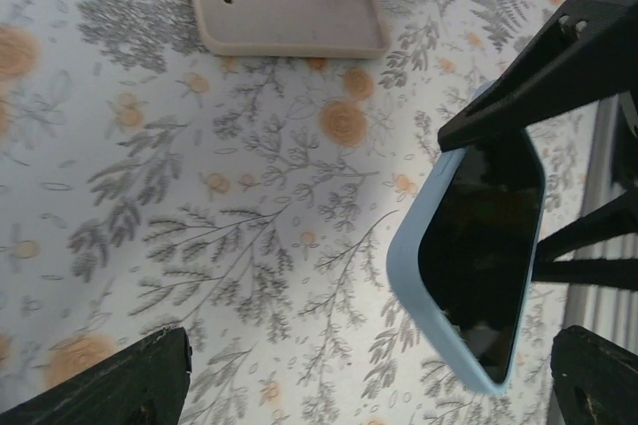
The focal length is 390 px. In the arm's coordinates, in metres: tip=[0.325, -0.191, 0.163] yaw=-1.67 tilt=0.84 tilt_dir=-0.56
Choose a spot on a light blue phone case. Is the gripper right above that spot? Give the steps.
Light blue phone case: at (406, 282)
Spot straight below the gripper: (257, 336)
Gap right in the image ≈ 0.020 m
Gap up in the image ≈ 0.018 m
Image right, in the arm's axes = (cos(yaw), sin(yaw)) = (cos(-1.67), sin(-1.67)) = (-0.099, -0.995)
Image up, in the arm's axes = (-sin(yaw), cos(yaw)) = (0.995, -0.099)
Move = gap right * image right + gap up * image up = 0.020 * (-0.099, -0.995) + 0.018 * (0.995, -0.099) = (0.016, -0.022) m
Target = tip + move = (0.325, -0.191) + (0.016, -0.022) = (0.341, -0.213) m
Distance to move = sqrt(0.016^2 + (-0.022)^2) = 0.027 m
Lined up (within 0.02 m)? 0.027 >= 0.02, so no
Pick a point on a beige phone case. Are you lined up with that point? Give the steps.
Beige phone case: at (307, 28)
Spot straight below the gripper: (257, 336)
Gap right in the image ≈ 0.021 m
Gap up in the image ≈ 0.228 m
Image right, in the arm's axes = (cos(yaw), sin(yaw)) = (cos(-1.67), sin(-1.67)) = (-0.099, -0.995)
Image up, in the arm's axes = (-sin(yaw), cos(yaw)) = (0.995, -0.099)
Move = gap right * image right + gap up * image up = 0.021 * (-0.099, -0.995) + 0.228 * (0.995, -0.099) = (0.225, -0.043) m
Target = tip + move = (0.325, -0.191) + (0.225, -0.043) = (0.550, -0.234) m
Distance to move = sqrt(0.225^2 + (-0.043)^2) = 0.229 m
Lined up (within 0.02 m)? 0.229 >= 0.02, so no
